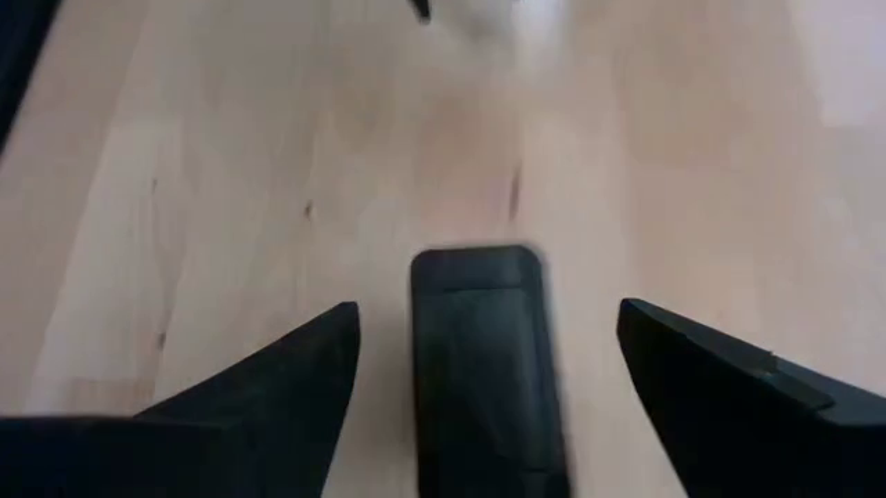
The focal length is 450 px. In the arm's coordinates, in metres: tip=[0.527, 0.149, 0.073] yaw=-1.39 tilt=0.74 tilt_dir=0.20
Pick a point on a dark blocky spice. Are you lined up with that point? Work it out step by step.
Dark blocky spice: pixel (482, 352)
Spot straight below the gripper: (485, 326)
Error right in the image ≈ -0.003 m
Error up in the image ≈ -0.010 m
Image right, in the arm's axes = (cos(yaw), sin(yaw)) = (cos(-1.39), sin(-1.39)) = (0.180, -0.984)
Image up, in the arm's axes = (-sin(yaw), cos(yaw)) = (0.984, 0.180)
Move = error right × image right + error up × image up = -0.003 × (0.180, -0.984) + (-0.010) × (0.984, 0.180) = (-0.010, 0.001) m
Target = tip + move = (0.527, 0.149) + (-0.010, 0.001) = (0.517, 0.150) m
Length of the move = √((-0.010)² + 0.001²) = 0.010 m
Lined up (within 0.02 m)? 0.010 < 0.02, so yes
